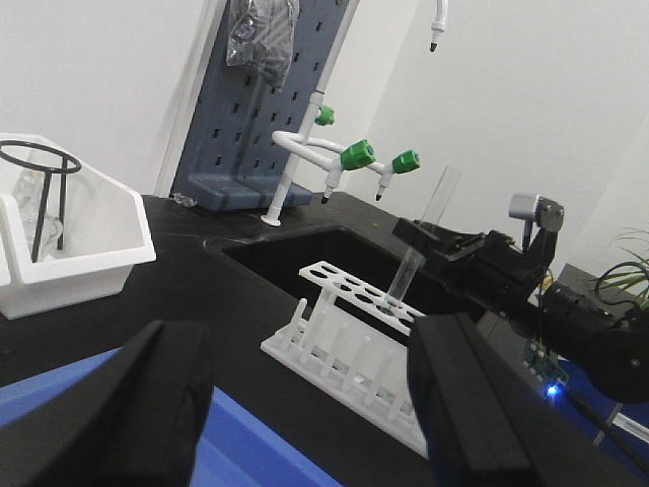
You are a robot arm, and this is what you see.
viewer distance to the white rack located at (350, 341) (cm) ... 54.7
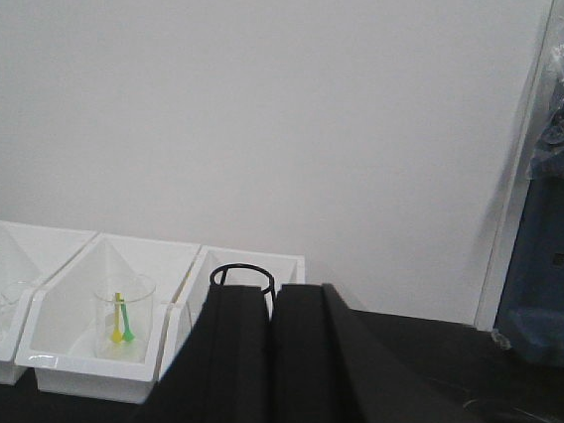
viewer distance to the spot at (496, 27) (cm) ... 66.5
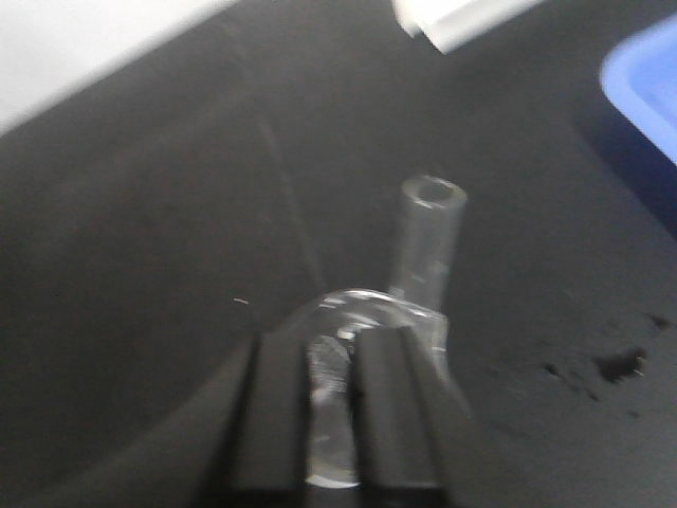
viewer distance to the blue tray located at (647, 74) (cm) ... 32.6
